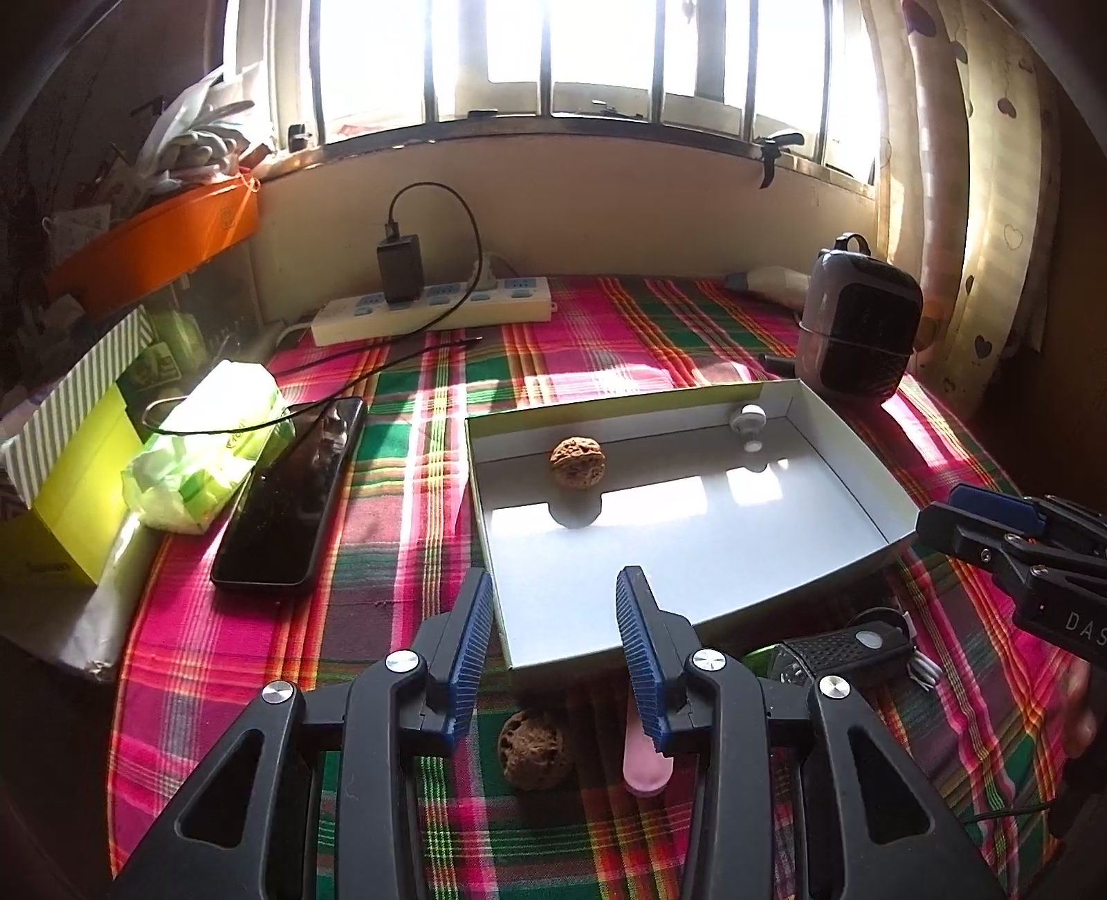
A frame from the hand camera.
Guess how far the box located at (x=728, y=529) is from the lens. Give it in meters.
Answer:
0.224
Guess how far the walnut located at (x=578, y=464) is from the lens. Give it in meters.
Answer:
0.231
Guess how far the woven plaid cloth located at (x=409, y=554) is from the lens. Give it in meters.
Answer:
0.213
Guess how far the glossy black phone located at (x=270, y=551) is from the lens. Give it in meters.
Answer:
0.198
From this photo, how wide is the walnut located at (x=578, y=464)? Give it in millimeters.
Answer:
30
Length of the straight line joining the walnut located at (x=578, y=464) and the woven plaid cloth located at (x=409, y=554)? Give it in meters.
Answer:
0.103
